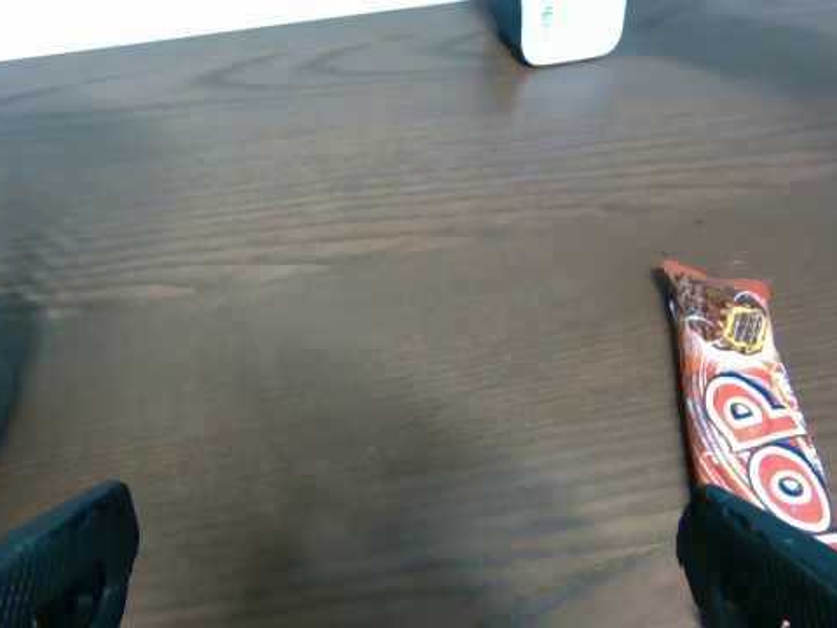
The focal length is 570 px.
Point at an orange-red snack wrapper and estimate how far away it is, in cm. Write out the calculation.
Pixel: (754, 450)
Endpoints: (690, 427), (793, 395)
Apparent size = sqrt((793 - 690)**2 + (427 - 395)**2) = 108 px
Real size ~ 4.4 cm
Distance = focal length * real size / apparent size = 570 * 4.4 / 108 = 23.2 cm
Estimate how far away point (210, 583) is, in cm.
20.2
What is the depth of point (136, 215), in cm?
34.2
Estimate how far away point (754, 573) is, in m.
0.08
